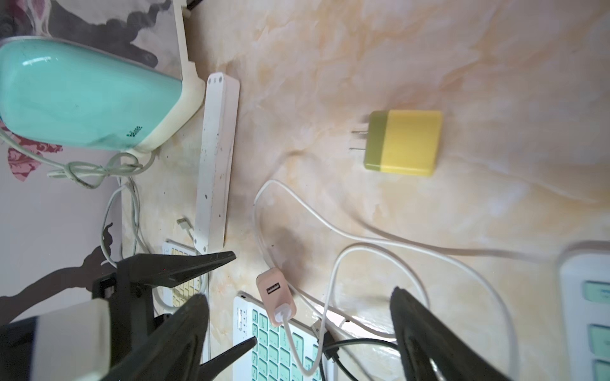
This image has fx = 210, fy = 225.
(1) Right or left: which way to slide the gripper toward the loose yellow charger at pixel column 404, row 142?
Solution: right
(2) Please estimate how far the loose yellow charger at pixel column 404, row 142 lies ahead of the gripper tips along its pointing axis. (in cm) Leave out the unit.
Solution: 8.2
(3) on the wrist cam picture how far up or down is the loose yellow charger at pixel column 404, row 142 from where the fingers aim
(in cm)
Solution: up: 4.6
